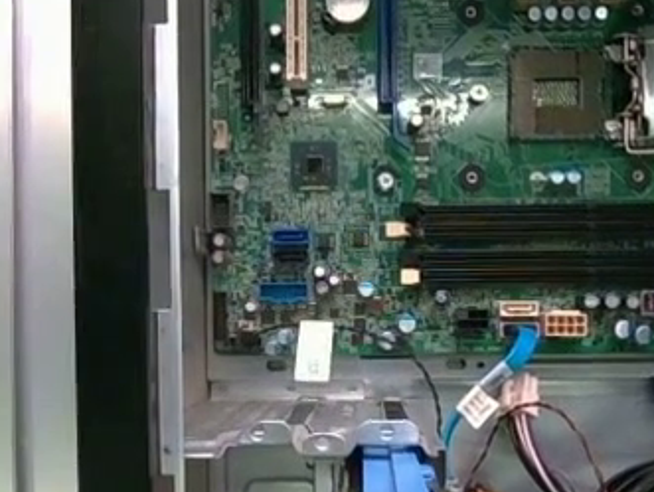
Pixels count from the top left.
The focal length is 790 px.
Estimate depth: the spot at pixel (119, 309).
Approximately 20.4 cm

How much distance separates the camera from the spot at pixel (34, 38)?
Approximately 39.2 cm

how much farther is the spot at pixel (560, 311) compared to the spot at pixel (313, 427)
Approximately 11.7 cm

Range to the spot at pixel (402, 224)?
Approximately 34.1 cm

